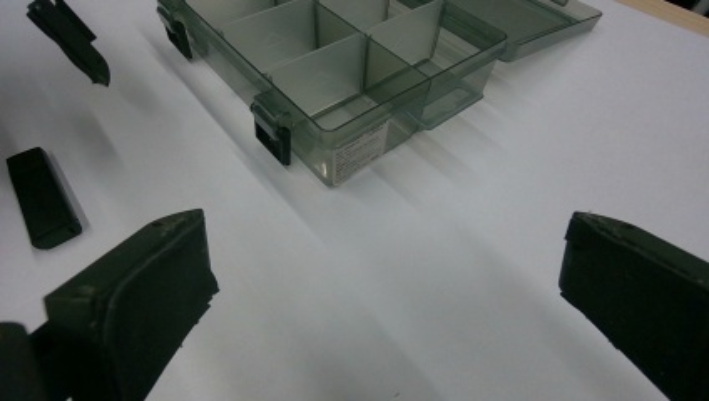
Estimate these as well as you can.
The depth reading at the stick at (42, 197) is 6.6 inches.
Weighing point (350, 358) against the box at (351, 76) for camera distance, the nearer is point (350, 358).
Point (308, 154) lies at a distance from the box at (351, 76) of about 2.4 inches.
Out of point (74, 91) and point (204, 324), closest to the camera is point (204, 324).
